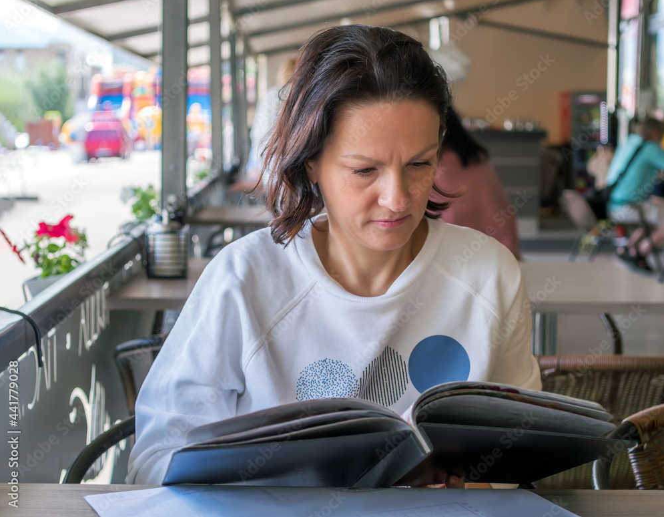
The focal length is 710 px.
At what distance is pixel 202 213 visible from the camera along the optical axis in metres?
4.17

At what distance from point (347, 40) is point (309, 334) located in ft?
1.60

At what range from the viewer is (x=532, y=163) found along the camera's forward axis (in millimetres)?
8552

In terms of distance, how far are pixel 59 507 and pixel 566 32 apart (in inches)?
500

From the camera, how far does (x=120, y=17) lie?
3.14m

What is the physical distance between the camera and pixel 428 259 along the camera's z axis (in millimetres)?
1234

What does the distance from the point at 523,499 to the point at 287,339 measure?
1.56 feet

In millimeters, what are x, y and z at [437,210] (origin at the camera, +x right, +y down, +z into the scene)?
(210, -96, 1417)

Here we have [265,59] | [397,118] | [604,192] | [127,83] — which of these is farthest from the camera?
[265,59]

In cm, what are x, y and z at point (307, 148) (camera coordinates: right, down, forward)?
(-4, -18, 116)

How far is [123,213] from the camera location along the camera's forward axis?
10.3 feet

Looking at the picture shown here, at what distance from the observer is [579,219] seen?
5.60m

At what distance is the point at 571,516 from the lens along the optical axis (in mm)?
778

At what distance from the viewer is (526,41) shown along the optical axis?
12.3 metres

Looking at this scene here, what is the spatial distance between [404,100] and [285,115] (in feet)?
0.71

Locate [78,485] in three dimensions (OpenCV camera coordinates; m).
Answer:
(-0.30, 0.27, 0.85)

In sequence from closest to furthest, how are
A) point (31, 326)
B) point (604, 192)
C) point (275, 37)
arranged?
point (31, 326) < point (604, 192) < point (275, 37)

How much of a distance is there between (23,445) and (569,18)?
12286 mm

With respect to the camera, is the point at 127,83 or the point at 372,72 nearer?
the point at 372,72

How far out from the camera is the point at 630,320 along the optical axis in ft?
15.5

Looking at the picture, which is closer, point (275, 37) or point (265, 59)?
point (275, 37)

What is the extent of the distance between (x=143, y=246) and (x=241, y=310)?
5.70ft
